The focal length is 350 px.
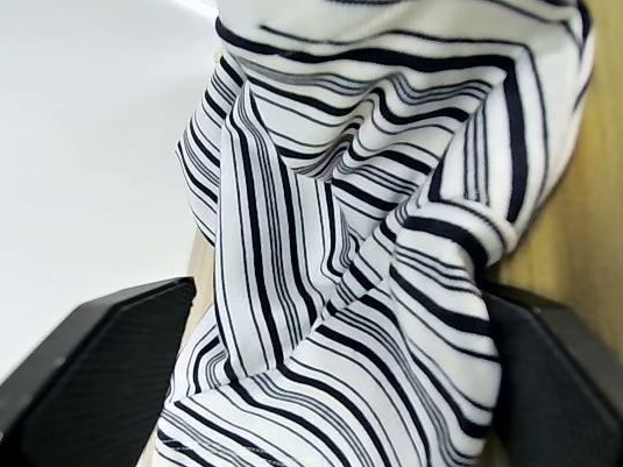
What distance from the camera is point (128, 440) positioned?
7.2 cm

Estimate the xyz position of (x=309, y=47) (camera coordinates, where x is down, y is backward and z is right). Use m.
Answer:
(-0.043, -0.083, 0.000)

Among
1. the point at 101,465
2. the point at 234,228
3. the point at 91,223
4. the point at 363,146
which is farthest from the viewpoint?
the point at 91,223

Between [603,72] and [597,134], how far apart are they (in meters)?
0.012

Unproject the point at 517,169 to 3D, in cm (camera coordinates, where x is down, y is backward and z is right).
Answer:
(-1.3, -7.3, 4.3)

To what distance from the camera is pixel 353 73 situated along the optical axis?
0.084m

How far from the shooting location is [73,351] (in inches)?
2.31

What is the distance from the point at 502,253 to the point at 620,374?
0.101 feet

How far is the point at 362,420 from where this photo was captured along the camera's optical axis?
0.096 metres

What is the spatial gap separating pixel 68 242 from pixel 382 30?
65.4cm

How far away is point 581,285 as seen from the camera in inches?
2.94

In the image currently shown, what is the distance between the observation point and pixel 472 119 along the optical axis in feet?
0.263

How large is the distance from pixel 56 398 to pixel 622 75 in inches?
4.70

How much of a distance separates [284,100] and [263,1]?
23mm

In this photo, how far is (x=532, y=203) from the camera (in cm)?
7.3

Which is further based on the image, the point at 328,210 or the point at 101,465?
the point at 328,210

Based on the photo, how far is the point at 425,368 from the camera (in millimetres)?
78

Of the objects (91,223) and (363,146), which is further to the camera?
(91,223)

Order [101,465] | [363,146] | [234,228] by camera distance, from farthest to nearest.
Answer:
[234,228]
[363,146]
[101,465]

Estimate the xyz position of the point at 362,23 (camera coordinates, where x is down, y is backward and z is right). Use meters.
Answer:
(-0.045, -0.078, 0.011)

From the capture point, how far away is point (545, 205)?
7.6 cm

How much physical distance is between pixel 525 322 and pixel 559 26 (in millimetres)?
60
